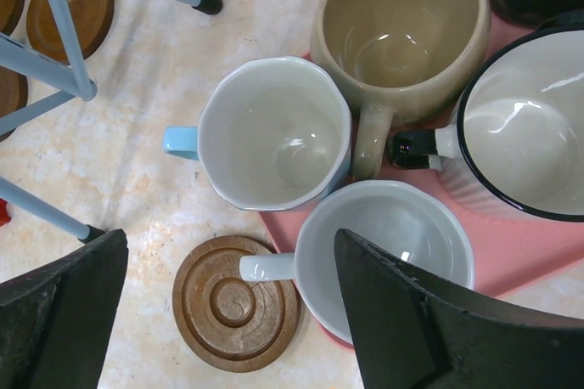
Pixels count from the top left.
For the beige mug located at (401,31) to get to the light blue mug located at (268,140), it must be dragged across the image to the left.
Vertical direction in the photo, the beige mug located at (401,31) to the light blue mug located at (268,140): down.
